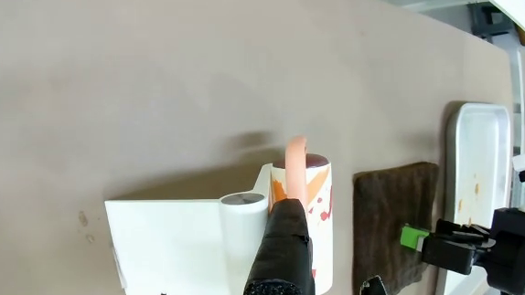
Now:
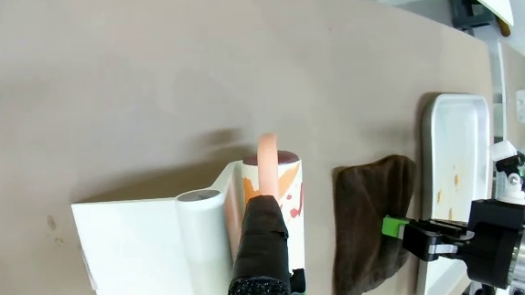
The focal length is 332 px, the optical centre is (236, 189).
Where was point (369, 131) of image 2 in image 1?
[397, 138]
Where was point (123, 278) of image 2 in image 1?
[155, 277]
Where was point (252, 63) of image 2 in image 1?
[287, 66]
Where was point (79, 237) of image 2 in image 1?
[110, 235]
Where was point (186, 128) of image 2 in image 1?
[221, 129]
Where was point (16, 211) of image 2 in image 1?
[46, 207]
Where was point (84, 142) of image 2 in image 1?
[119, 140]
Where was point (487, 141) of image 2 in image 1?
[507, 151]
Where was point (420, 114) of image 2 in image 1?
[445, 122]
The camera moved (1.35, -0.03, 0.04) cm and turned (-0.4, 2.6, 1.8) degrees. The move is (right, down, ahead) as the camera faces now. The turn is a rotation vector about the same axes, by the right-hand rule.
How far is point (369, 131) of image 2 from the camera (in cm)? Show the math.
Match in image 1: (397, 138)
Lens distortion: too large to triangulate
Depth by eye ~ 35.6 cm
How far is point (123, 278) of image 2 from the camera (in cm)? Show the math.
Match in image 1: (155, 277)
Lens distortion: too large to triangulate
Depth by eye ~ 20.5 cm
